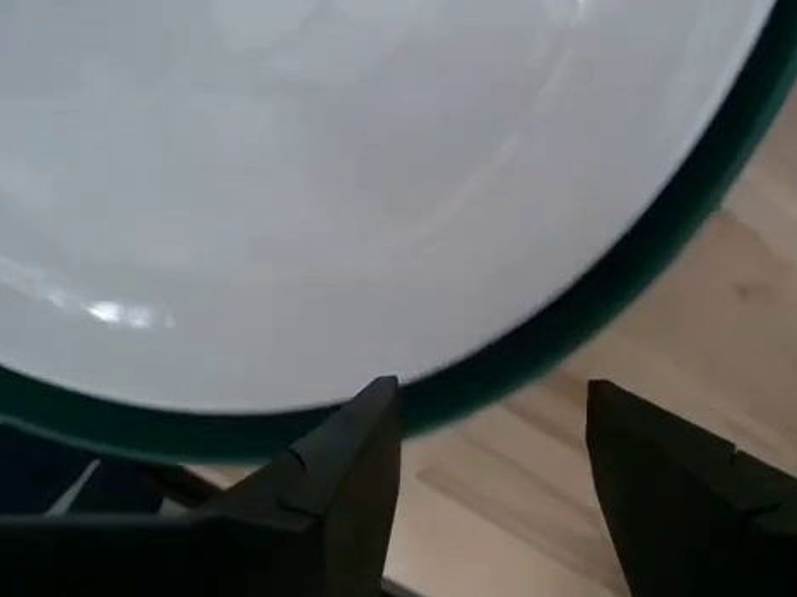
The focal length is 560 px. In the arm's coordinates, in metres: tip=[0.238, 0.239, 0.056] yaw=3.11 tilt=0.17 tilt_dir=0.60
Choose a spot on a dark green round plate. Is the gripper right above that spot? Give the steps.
Dark green round plate: at (106, 426)
Spot straight below the gripper: (506, 291)
Error right in the picture ≈ -0.126 m
Error up in the picture ≈ -0.047 m
Picture right, in the arm's axes = (cos(yaw), sin(yaw)) = (cos(3.11), sin(3.11)) = (-1.000, 0.032)
Picture up, in the arm's axes = (-sin(yaw), cos(yaw)) = (-0.032, -1.000)
Move = error right * picture right + error up * picture up = -0.126 * (-1.000, 0.032) + (-0.047) * (-0.032, -1.000) = (0.128, 0.043) m
Target = tip + move = (0.238, 0.239) + (0.128, 0.043) = (0.366, 0.282) m
Length of the move = sqrt(0.128^2 + 0.043^2) = 0.135 m
Lined up (within 0.02 m)? 0.135 >= 0.02, so no
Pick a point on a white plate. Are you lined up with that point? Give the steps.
White plate: at (243, 199)
Spot straight below the gripper: (506, 291)
Error right in the picture ≈ -0.076 m
Error up in the picture ≈ 0.024 m
Picture right, in the arm's axes = (cos(yaw), sin(yaw)) = (cos(3.11), sin(3.11)) = (-1.000, 0.032)
Picture up, in the arm's axes = (-sin(yaw), cos(yaw)) = (-0.032, -1.000)
Move = error right * picture right + error up * picture up = -0.076 * (-1.000, 0.032) + 0.024 * (-0.032, -1.000) = (0.075, -0.026) m
Target = tip + move = (0.238, 0.239) + (0.075, -0.026) = (0.313, 0.213) m
Length of the move = sqrt(0.075^2 + (-0.026)^2) = 0.079 m
Lined up (within 0.02 m)? 0.079 >= 0.02, so no
